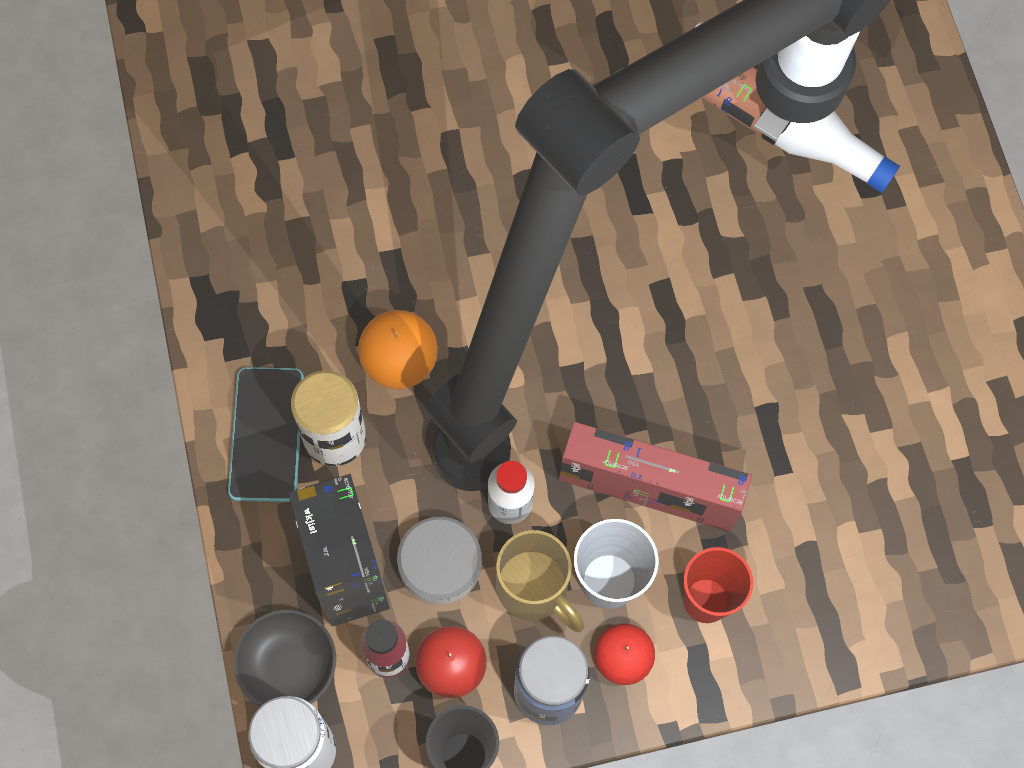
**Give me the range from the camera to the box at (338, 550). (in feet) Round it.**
5

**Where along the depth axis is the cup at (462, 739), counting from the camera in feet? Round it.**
5

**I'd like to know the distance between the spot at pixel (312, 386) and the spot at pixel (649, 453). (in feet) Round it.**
1

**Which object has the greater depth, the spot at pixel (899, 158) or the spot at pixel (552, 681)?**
spot at pixel (899, 158)

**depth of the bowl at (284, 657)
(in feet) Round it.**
5

